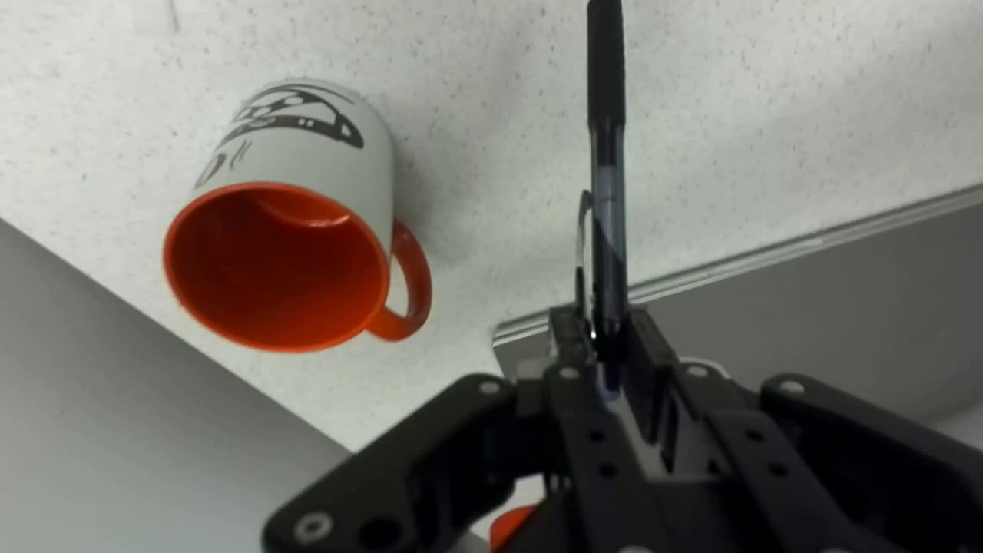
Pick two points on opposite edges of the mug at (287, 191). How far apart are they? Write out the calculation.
Real span ≈ 12.2 cm
Opposite edges: (274, 83), (307, 350)
Span in the image = √((307 − 274)² + (350 − 83)²) = 269 px
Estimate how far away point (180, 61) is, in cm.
25.4
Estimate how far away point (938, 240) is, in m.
0.371
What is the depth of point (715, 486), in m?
0.094
